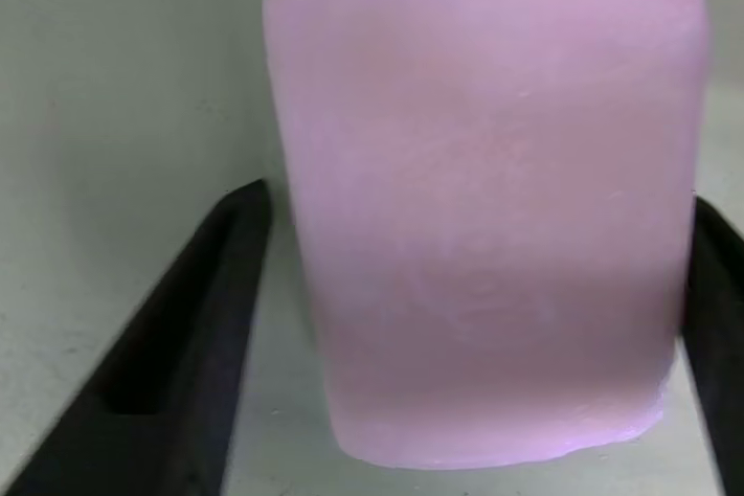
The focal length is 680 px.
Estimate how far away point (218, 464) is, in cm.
8.8
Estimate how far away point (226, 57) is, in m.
0.114
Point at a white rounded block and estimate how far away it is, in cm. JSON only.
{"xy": [490, 192], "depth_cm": 9.4}
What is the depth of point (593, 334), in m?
0.105
